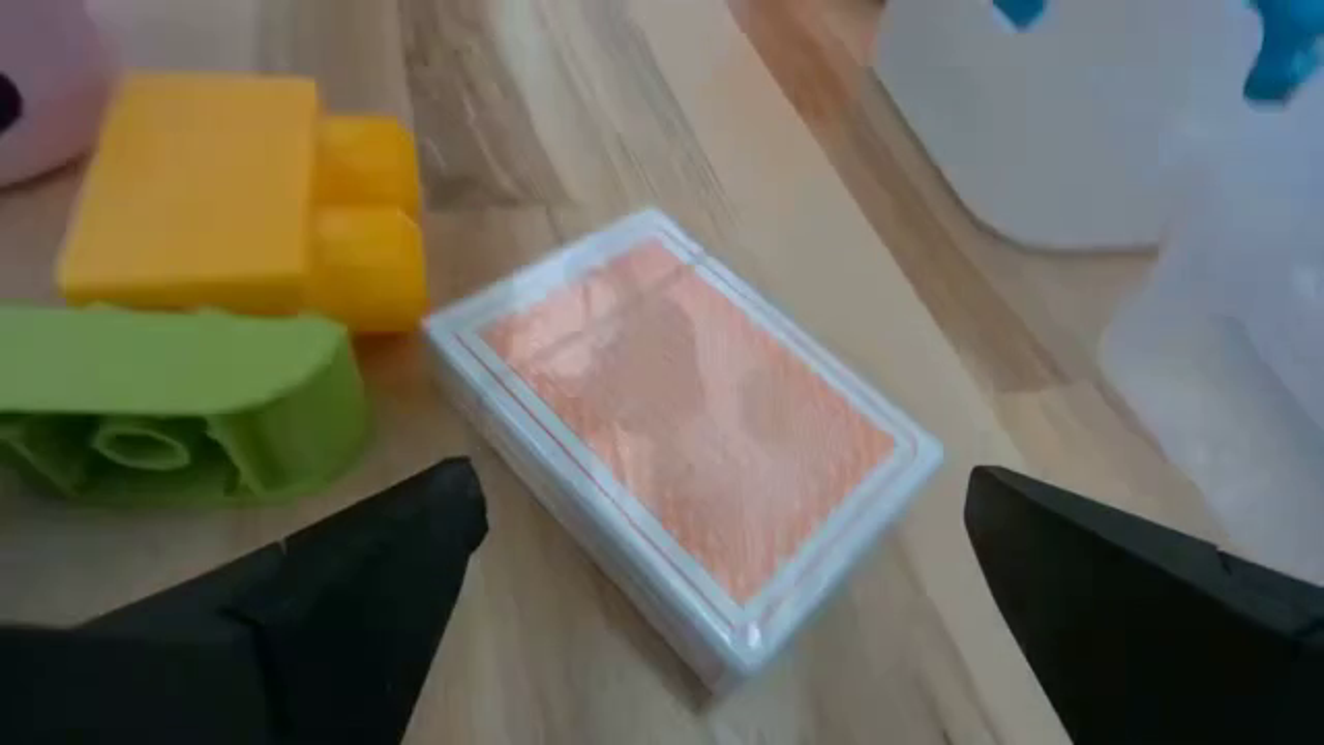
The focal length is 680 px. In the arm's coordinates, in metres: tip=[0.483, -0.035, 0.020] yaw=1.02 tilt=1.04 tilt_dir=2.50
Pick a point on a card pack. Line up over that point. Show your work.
Card pack: pixel (679, 464)
Spot straight below the gripper: (710, 525)
Gap right in the image: about -0.006 m
Gap up in the image: about 0.012 m
Image right, in the arm's axes = (cos(yaw), sin(yaw)) = (cos(1.02), sin(1.02)) = (0.523, 0.852)
Image up, in the arm's axes = (-sin(yaw), cos(yaw)) = (-0.852, 0.523)
Move = gap right * image right + gap up * image up = -0.006 * (0.523, 0.852) + 0.012 * (-0.852, 0.523) = (-0.013, 0.001) m
New position = tip + move = (0.483, -0.035) + (-0.013, 0.001) = (0.470, -0.034) m
Length of the move = sqrt((-0.013)^2 + 0.001^2) = 0.013 m
Lined up already (within 0.02 m)? 0.013 < 0.02, so yes
